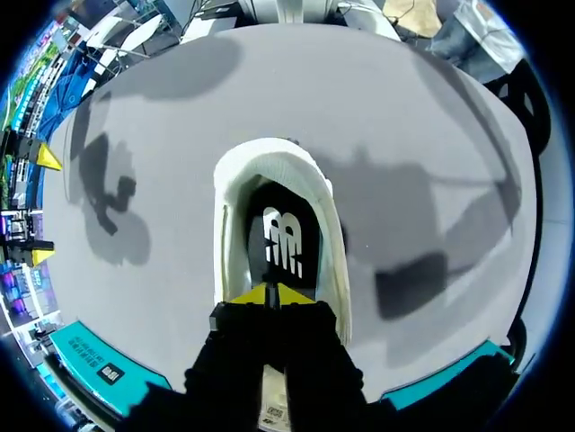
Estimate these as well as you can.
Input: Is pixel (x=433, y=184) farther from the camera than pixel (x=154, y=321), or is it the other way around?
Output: pixel (x=154, y=321)
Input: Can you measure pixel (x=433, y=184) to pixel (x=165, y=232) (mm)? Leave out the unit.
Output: 330
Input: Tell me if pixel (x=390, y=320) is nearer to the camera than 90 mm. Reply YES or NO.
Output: NO
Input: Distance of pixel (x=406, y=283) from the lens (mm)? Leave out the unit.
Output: 181
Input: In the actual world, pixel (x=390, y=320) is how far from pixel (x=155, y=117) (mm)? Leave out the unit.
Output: 410
